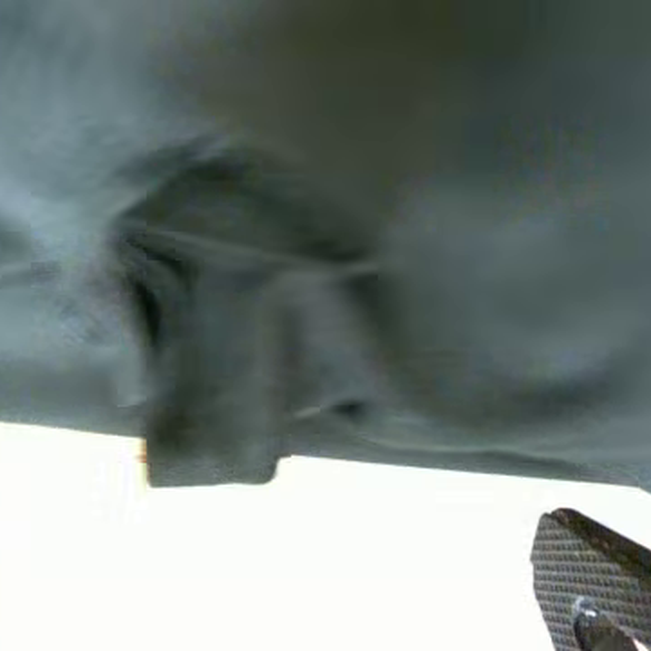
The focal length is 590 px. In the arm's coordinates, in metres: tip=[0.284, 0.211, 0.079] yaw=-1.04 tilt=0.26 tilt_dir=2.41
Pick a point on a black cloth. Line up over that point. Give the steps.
Black cloth: pixel (255, 232)
Spot straight below the gripper: (326, 320)
Error right in the image ≈ -0.019 m
Error up in the image ≈ 0.025 m
Image right, in the arm's axes = (cos(yaw), sin(yaw)) = (cos(-1.04), sin(-1.04)) = (0.506, -0.862)
Image up, in the arm's axes = (-sin(yaw), cos(yaw)) = (0.862, 0.506)
Move = error right × image right + error up × image up = -0.019 × (0.506, -0.862) + 0.025 × (0.862, 0.506) = (0.012, 0.029) m
Target = tip + move = (0.284, 0.211) + (0.012, 0.029) = (0.296, 0.240) m
Distance to move = √(0.012² + 0.029²) = 0.031 m
Lined up before the move (within 0.02 m)? 0.031 ≥ 0.02, so no
